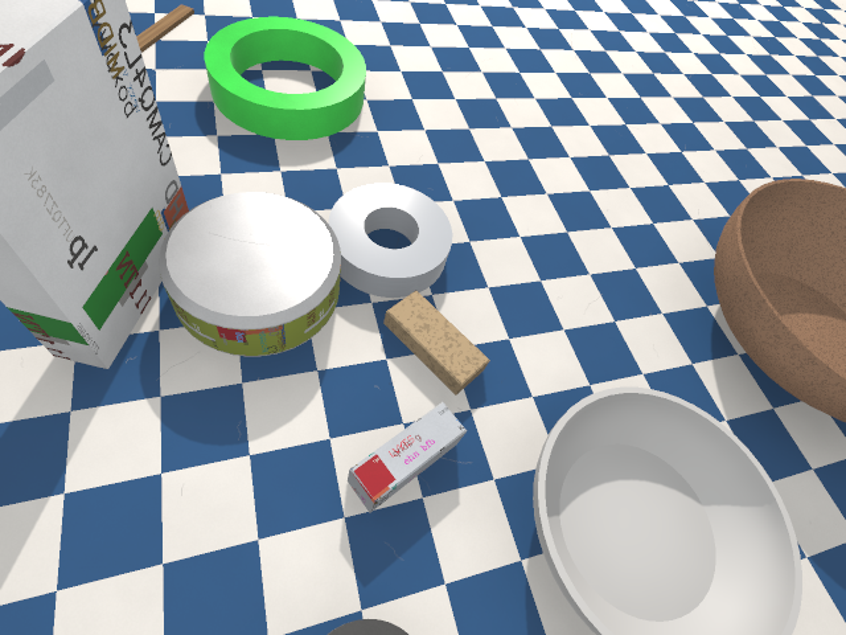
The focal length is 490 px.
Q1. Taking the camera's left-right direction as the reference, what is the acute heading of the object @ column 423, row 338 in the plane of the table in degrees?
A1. 45

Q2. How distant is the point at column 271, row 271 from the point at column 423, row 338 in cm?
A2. 8.2

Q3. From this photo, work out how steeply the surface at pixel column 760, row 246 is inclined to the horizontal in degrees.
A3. 42

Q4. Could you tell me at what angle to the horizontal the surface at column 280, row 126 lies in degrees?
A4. 90

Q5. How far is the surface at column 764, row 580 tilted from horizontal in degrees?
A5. 59

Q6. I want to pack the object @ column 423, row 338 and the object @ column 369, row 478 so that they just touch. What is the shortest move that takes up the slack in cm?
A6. 1.7

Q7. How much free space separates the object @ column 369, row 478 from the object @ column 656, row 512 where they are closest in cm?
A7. 3.4

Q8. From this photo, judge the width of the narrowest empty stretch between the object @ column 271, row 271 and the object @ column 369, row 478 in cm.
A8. 6.9

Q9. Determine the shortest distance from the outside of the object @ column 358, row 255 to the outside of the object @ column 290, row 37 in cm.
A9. 6.9

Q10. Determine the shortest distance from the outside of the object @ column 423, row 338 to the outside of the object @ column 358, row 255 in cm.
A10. 0.5

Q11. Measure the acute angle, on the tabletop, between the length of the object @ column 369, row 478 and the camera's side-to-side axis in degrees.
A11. 39

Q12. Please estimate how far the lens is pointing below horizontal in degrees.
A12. 56

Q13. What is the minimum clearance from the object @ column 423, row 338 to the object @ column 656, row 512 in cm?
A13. 4.6

